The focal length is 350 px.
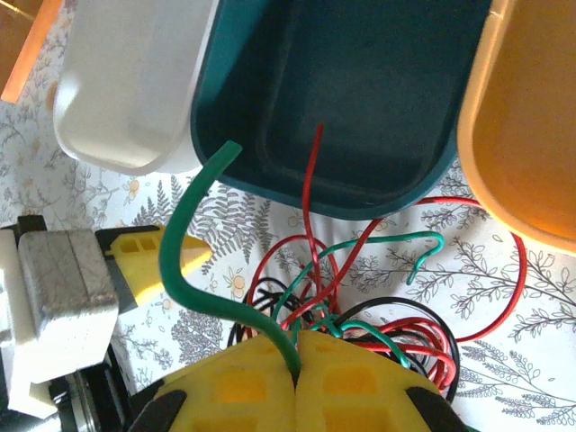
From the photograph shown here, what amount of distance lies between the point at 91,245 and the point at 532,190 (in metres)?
0.218

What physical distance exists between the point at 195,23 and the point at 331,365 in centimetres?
34.1

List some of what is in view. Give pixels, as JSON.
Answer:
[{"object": "green cable", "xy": [172, 262]}]

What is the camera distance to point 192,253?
23.3cm

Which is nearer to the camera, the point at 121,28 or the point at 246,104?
the point at 246,104

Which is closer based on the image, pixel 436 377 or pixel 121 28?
pixel 436 377

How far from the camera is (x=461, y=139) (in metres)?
0.151

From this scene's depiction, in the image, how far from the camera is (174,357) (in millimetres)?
303

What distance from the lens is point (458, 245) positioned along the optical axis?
0.210 m

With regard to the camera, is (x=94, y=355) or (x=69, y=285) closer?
(x=69, y=285)

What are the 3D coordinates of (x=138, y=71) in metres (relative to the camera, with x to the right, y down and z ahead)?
(-0.155, -0.146, 0.354)

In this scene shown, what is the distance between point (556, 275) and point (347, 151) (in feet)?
0.463

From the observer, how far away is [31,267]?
0.371ft

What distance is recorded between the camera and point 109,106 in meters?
0.341

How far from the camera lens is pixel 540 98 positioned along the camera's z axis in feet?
0.630

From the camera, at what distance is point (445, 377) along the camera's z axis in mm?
201

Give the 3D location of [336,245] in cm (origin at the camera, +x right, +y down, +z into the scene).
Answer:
(3.1, 2.0, 23.8)

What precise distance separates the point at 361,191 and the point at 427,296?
7.9 cm
